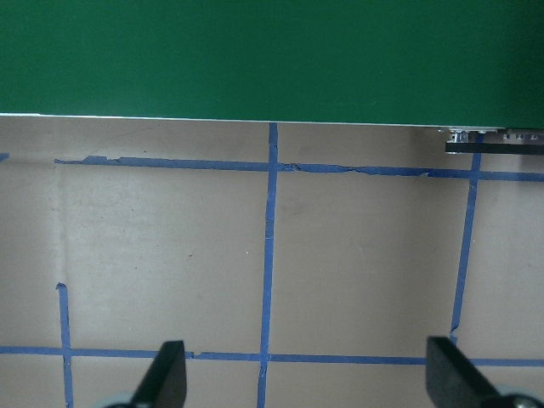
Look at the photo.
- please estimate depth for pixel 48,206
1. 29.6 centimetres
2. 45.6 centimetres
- 2. 45.6 centimetres
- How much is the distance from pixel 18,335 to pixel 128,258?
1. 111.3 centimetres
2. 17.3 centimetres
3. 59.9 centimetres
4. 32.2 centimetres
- 2. 17.3 centimetres
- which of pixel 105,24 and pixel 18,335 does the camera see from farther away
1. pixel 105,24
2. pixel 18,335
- 2. pixel 18,335
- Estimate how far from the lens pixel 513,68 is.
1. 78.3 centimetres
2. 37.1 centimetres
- 2. 37.1 centimetres
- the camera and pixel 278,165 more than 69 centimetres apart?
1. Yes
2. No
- 2. No
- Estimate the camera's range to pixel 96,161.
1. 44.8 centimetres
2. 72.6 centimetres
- 1. 44.8 centimetres
